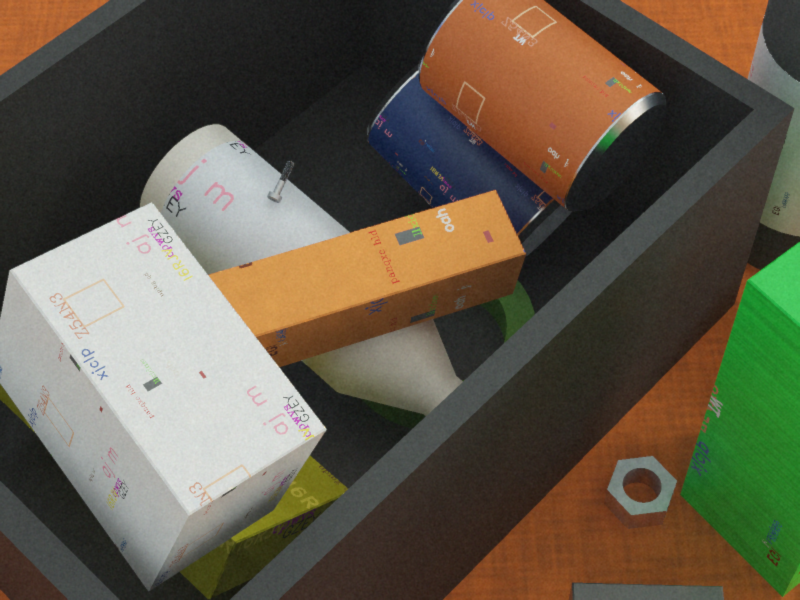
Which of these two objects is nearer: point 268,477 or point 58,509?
point 268,477

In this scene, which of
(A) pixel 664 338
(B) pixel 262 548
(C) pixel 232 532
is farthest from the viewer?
(A) pixel 664 338

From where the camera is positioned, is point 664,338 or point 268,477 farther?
point 664,338

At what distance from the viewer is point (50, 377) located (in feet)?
1.934

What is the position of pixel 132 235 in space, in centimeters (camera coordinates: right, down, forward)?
(-10.8, -2.6, 59.6)

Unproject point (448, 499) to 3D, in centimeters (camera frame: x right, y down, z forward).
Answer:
(2.2, 9.0, 65.9)

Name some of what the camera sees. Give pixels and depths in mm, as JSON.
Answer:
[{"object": "box", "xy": [376, 279], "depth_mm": 695}, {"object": "bolt", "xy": [280, 184], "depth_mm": 760}]

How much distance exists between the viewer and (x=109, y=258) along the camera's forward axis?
587 mm

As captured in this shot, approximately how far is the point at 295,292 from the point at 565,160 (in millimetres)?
145

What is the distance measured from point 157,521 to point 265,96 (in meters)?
0.382

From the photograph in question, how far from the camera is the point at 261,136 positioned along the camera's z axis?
2.994 ft

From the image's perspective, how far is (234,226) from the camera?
75.9 cm

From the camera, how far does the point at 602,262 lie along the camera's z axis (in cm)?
65.9

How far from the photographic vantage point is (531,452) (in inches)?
28.13

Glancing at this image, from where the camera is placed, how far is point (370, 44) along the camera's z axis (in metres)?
0.931

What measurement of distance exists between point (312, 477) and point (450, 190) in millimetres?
172

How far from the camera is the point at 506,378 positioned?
0.626 metres

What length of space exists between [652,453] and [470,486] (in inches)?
6.34
